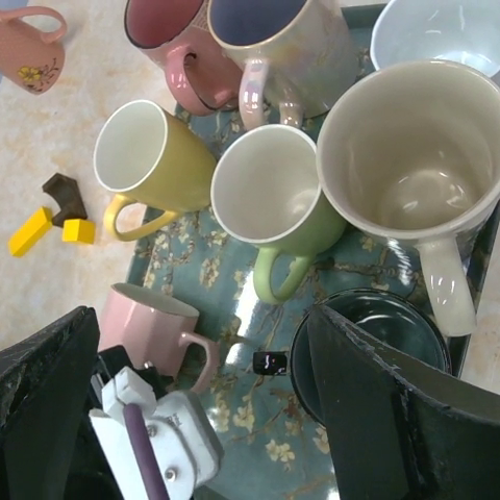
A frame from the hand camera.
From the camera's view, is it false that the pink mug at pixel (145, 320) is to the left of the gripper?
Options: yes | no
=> no
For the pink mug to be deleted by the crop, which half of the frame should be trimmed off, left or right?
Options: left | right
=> left
